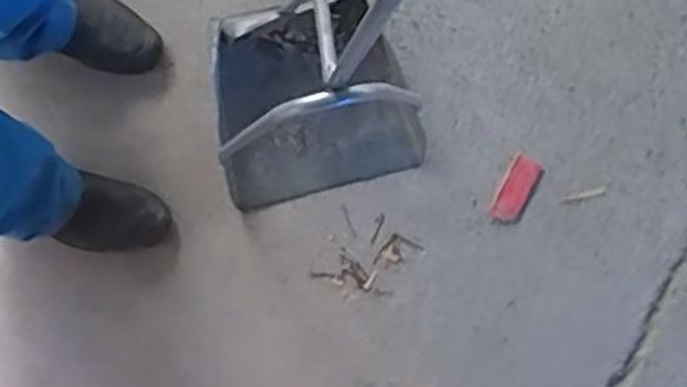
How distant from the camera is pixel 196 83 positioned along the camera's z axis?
1158 mm

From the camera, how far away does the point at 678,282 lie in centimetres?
117.9

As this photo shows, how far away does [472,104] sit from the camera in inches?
46.83

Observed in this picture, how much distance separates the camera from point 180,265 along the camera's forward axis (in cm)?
112.6

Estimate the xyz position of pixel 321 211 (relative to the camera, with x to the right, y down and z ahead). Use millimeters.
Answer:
(-31, 26, 1150)

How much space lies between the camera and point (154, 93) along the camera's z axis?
1.157 metres

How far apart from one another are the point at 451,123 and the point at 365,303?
29.1cm

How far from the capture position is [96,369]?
3.680 feet

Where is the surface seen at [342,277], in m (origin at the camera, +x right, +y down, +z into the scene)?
(-0.001, 0.119, 1.139)

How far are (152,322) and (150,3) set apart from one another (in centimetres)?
45.9

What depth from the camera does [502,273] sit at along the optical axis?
45.42 inches

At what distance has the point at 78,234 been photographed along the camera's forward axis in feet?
3.586

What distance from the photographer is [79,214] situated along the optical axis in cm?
109.1

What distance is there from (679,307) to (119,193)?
81.1 cm

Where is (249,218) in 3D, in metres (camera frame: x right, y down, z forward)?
(-0.134, 0.035, 1.142)

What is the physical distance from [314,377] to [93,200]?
385 mm

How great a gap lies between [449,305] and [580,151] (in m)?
0.300

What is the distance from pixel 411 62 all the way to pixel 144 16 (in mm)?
394
